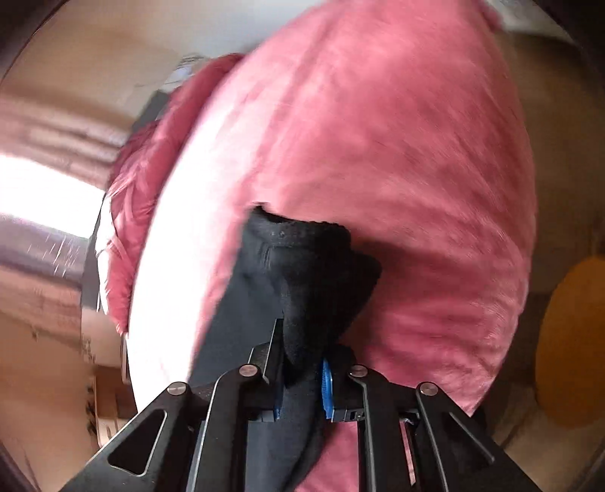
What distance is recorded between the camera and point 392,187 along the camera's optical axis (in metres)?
0.13

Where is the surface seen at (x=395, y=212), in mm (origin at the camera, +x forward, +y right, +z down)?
(126, 55, -30)

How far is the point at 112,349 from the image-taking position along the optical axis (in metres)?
1.49

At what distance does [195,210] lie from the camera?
38.1cm

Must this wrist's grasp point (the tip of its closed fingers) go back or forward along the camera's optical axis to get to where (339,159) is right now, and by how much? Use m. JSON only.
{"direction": "forward", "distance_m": 0.037}

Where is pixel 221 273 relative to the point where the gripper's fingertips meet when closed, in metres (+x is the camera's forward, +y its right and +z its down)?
(0.123, -0.092, -0.025)

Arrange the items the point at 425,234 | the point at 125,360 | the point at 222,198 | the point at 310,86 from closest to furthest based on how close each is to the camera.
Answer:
1. the point at 425,234
2. the point at 310,86
3. the point at 222,198
4. the point at 125,360

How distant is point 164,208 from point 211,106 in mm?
426

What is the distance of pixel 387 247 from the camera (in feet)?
0.42

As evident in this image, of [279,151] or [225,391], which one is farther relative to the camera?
[279,151]

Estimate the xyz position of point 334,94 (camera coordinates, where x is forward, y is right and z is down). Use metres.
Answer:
(0.192, 0.035, -0.175)

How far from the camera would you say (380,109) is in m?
0.15

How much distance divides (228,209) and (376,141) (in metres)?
0.20

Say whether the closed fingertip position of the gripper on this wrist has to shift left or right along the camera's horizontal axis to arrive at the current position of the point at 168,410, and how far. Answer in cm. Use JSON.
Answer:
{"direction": "left", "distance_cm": 4.2}

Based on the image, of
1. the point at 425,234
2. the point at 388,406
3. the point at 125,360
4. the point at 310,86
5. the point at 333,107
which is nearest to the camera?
the point at 388,406

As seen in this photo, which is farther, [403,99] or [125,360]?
[125,360]

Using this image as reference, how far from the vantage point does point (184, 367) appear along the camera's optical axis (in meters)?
0.28

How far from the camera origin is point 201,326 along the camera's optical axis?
0.26 metres

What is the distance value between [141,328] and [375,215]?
0.77 metres

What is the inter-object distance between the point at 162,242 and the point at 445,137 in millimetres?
659

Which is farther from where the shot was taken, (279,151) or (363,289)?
(279,151)

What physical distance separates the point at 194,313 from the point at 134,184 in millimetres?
1034

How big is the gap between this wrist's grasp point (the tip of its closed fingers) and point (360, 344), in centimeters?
3.7

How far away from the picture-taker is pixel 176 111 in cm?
85.0

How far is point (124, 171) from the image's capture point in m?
1.09

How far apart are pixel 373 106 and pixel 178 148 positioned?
1.09 meters

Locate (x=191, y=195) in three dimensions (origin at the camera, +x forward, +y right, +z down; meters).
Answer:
(0.435, -0.230, -0.144)
